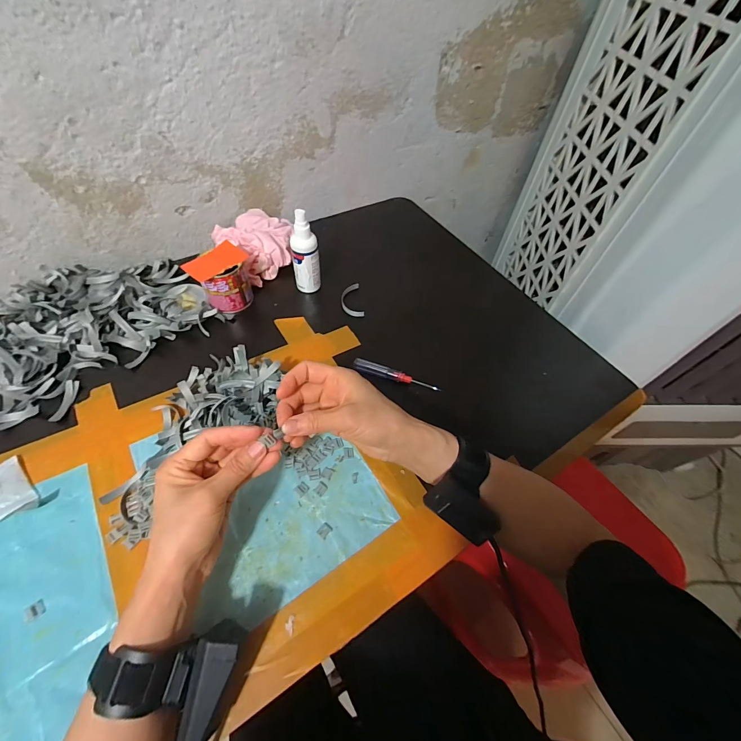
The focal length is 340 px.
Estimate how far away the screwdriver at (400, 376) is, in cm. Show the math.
Edge pixels: (353, 364), (439, 389)
True size parallel to the image plane ~ 12.4 cm
Size in pixels = sqrt((439 - 353)**2 + (389 - 364)**2) = 90 px
Distance from the camera = focal length * true size / size in pixels = 340 * 12.4 / 90 = 46.8 cm
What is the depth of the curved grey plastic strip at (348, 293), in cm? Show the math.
Edge pixels: (352, 283), (359, 318)
True size parallel to the image plane ~ 5.7 cm
Size in pixels = sqrt((359 - 352)**2 + (318 - 283)**2) = 36 px
Distance from the camera = focal length * true size / size in pixels = 340 * 5.7 / 36 = 53.8 cm
